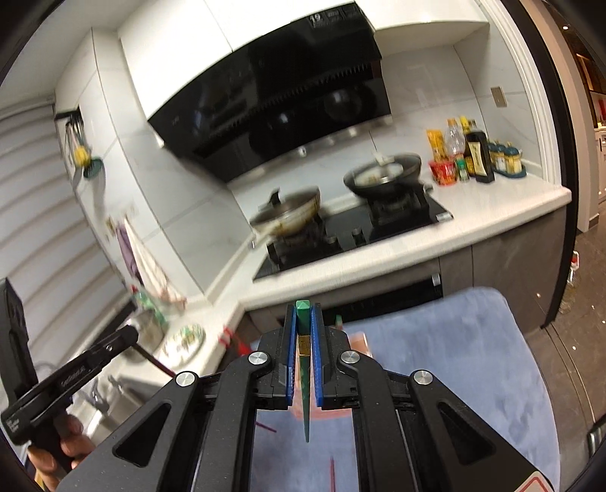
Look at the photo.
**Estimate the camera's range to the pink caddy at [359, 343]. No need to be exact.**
~0.33 metres

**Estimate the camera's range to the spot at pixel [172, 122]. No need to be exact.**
~0.70 metres

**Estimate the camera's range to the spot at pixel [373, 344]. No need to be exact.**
~0.47 metres

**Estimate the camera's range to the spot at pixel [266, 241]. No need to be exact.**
~1.25 metres

